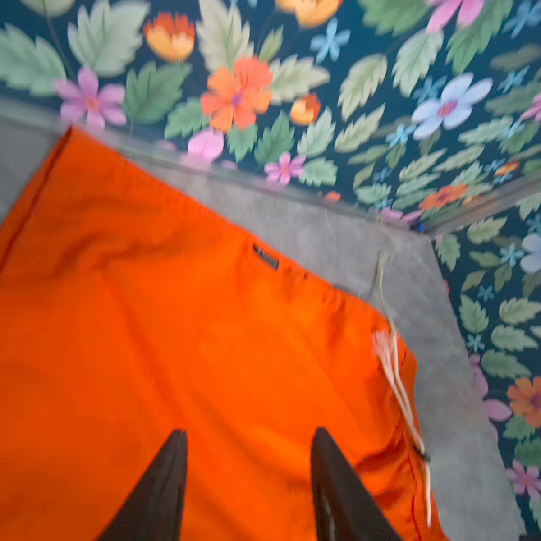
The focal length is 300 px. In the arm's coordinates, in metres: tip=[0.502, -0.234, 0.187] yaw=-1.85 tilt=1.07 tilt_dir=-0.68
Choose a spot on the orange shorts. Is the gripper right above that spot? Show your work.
Orange shorts: at (131, 322)
Spot straight below the gripper: (115, 445)
Gap right in the image ≈ -0.003 m
Gap up in the image ≈ 0.084 m
Image right, in the arm's axes = (cos(yaw), sin(yaw)) = (cos(-1.85), sin(-1.85)) = (-0.276, -0.961)
Image up, in the arm's axes = (-sin(yaw), cos(yaw)) = (0.961, -0.276)
Move = gap right × image right + gap up × image up = -0.003 × (-0.276, -0.961) + 0.084 × (0.961, -0.276) = (0.082, -0.020) m
Target = tip + move = (0.502, -0.234) + (0.082, -0.020) = (0.584, -0.254) m
Distance to move = √(0.082² + (-0.020)²) = 0.084 m
Lined up (within 0.02 m)? 0.084 ≥ 0.02, so no
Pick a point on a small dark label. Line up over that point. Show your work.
Small dark label: at (261, 252)
Spot straight below the gripper: (115, 445)
Gap right in the image ≈ 0.126 m
Gap up in the image ≈ 0.187 m
Image right, in the arm's axes = (cos(yaw), sin(yaw)) = (cos(-1.85), sin(-1.85)) = (-0.276, -0.961)
Image up, in the arm's axes = (-sin(yaw), cos(yaw)) = (0.961, -0.276)
Move = gap right × image right + gap up × image up = 0.126 × (-0.276, -0.961) + 0.187 × (0.961, -0.276) = (0.145, -0.173) m
Target = tip + move = (0.502, -0.234) + (0.145, -0.173) = (0.647, -0.407) m
Distance to move = √(0.145² + (-0.173)²) = 0.226 m
Lined up already (within 0.02 m)? 0.226 ≥ 0.02, so no
